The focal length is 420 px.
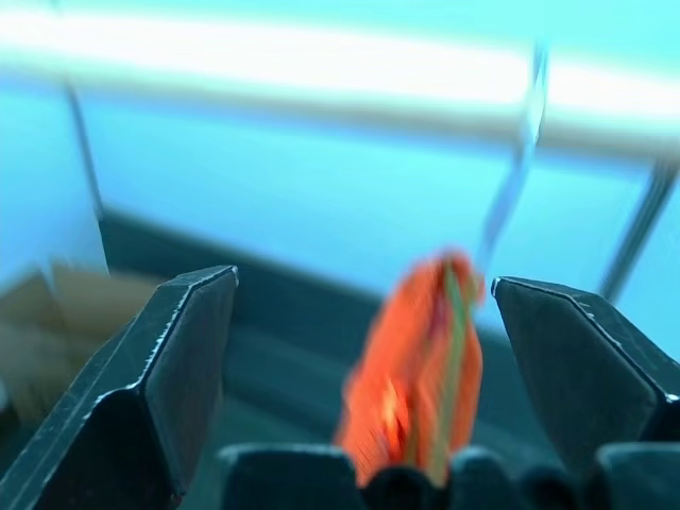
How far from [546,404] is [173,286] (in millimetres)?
76

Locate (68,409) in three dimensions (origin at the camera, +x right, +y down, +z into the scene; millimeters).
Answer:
(-37, 22, 57)

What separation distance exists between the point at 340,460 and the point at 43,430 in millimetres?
40

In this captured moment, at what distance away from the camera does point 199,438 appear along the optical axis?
0.236ft

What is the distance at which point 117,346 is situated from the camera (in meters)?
0.065

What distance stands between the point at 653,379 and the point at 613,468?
0.017m

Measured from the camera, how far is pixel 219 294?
90 mm

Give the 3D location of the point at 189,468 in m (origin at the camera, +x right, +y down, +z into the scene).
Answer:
(-0.023, 0.035, 0.067)

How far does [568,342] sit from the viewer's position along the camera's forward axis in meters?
0.076

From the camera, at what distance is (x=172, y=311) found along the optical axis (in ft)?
0.233

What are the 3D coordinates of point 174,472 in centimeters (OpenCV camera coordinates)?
(-2.5, 3.4, 6.4)

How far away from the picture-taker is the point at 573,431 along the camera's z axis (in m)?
0.073

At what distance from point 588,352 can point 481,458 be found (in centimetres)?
2.9

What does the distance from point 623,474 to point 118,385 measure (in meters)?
0.066

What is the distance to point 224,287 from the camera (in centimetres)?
9.4

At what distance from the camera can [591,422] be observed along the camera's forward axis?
6.9cm

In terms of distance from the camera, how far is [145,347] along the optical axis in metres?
0.064
